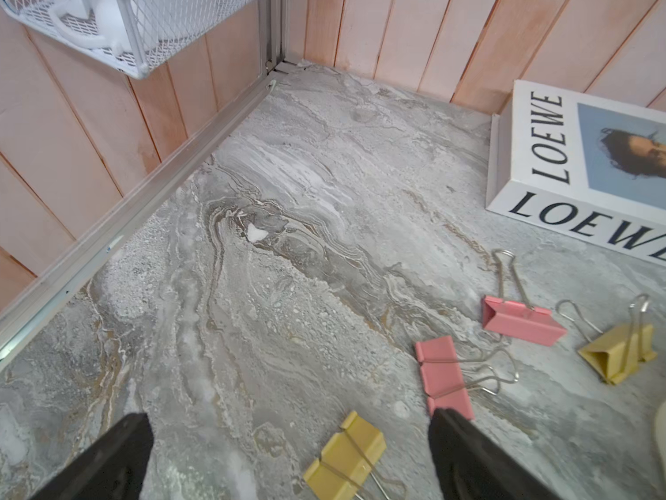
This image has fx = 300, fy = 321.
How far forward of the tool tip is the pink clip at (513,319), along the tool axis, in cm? 11.7
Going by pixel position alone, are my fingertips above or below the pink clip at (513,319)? below
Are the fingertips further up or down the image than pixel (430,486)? up
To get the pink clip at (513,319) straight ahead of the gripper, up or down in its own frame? down
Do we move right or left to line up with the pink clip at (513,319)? right
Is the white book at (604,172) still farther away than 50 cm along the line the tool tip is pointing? no
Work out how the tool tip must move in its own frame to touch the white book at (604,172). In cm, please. right 29.2, up 2.7, forward 21.4
